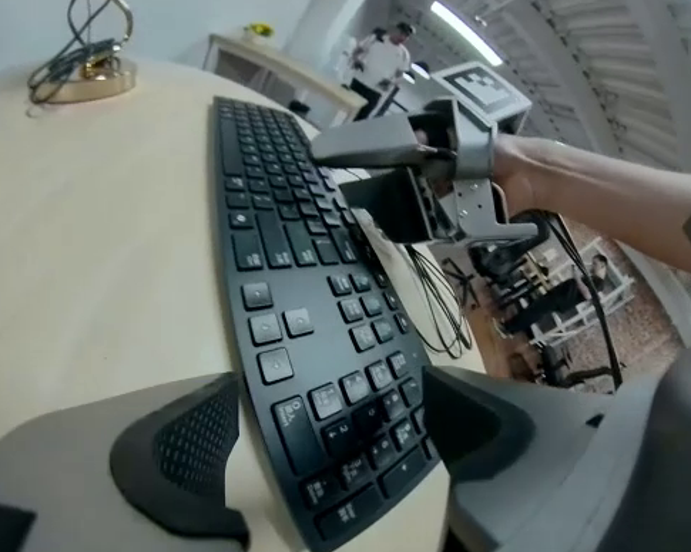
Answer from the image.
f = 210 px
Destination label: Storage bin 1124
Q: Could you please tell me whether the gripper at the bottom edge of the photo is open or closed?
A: Open, around an object
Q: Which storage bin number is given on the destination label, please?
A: The label gives storage bin number 1124.
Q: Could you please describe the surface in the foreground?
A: It is a smooth, light-coloured, wood-look tabletop.
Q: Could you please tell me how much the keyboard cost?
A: I'm sorry, but the photo can't tell me what the keyboard cost.
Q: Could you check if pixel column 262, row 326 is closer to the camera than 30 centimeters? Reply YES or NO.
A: YES
